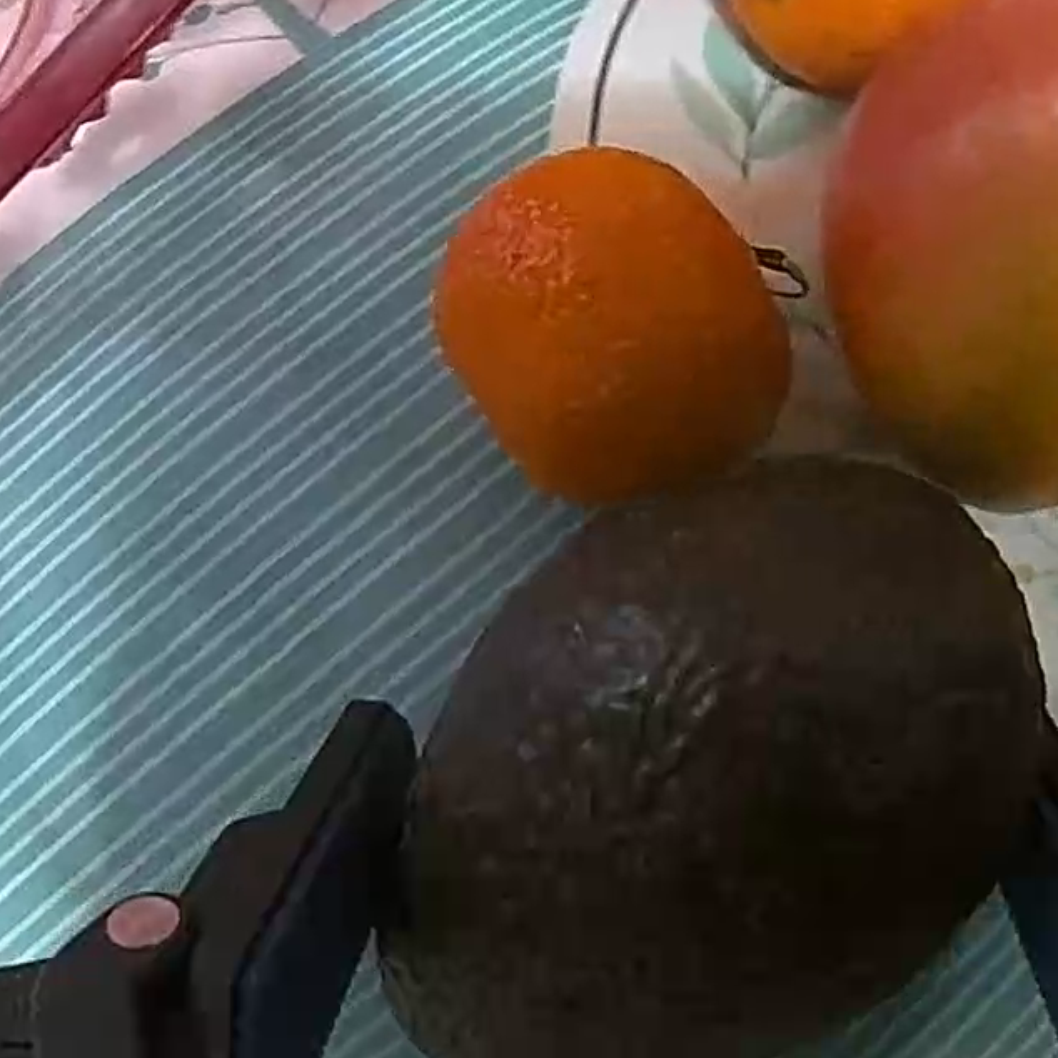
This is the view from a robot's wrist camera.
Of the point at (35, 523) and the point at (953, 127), the point at (35, 523) is lower.
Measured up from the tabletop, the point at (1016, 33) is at 62 mm.
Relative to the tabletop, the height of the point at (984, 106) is 59 mm.
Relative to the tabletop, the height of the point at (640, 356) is 35 mm.
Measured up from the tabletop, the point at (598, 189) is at 38 mm.
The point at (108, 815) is 0 mm above the tabletop.
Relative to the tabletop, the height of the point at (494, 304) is 33 mm.
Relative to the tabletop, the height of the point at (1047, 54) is 64 mm.
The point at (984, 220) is 54 mm above the tabletop.
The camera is 139 mm above the tabletop.
